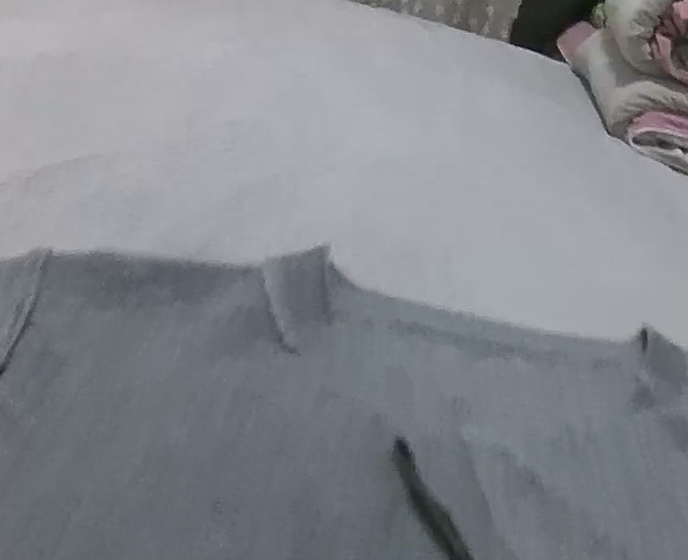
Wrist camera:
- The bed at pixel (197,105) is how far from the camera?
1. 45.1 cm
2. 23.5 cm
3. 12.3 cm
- 1.
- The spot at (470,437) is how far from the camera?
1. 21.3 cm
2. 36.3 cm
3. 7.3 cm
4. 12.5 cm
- 1.
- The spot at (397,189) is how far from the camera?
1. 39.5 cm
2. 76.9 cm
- 1.
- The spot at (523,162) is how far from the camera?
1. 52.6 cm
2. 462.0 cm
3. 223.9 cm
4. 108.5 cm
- 1.
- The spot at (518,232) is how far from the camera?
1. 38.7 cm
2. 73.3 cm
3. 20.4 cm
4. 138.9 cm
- 1.
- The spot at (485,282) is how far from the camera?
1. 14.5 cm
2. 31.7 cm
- 2.
